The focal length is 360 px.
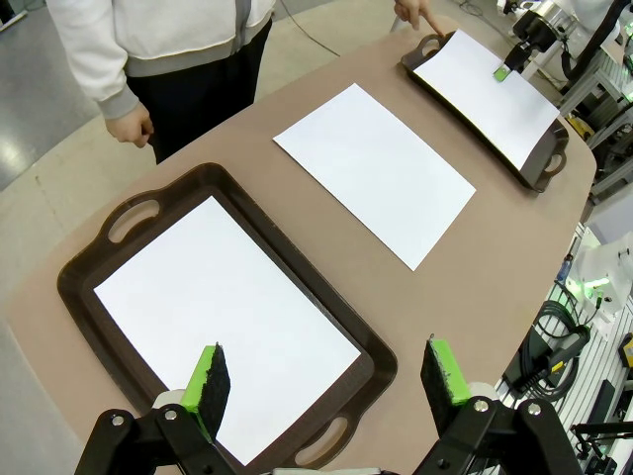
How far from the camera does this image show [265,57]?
183.5cm

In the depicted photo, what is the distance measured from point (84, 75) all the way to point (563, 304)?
43.67 inches

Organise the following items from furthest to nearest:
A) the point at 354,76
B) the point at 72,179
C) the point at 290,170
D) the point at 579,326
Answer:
the point at 72,179
the point at 579,326
the point at 354,76
the point at 290,170

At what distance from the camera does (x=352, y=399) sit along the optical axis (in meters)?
0.43

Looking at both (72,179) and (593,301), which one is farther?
(72,179)

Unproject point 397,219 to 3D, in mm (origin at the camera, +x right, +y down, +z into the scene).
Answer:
(126, -34, 537)

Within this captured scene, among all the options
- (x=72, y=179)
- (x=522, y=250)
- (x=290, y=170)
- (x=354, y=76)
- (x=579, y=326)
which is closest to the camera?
(x=290, y=170)

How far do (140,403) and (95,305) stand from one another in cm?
14.1

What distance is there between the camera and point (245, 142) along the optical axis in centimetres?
53.3

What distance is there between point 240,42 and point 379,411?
2.252 feet

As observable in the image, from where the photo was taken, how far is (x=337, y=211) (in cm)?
52.1

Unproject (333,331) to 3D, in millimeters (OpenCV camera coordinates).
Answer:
(25, 116, 454)

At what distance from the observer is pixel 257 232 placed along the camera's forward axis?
0.48 m

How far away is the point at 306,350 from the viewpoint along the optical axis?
43.9cm

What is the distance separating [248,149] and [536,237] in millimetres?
542

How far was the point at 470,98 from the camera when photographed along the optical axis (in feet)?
2.21

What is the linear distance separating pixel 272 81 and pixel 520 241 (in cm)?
159.1

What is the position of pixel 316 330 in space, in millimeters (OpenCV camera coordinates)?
(1, 114, 451)

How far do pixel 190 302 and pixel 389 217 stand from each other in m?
0.31

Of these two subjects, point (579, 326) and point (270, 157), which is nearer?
point (270, 157)

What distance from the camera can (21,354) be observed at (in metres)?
1.06

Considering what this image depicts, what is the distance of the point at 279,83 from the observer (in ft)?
5.83

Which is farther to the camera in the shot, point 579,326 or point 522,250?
point 579,326
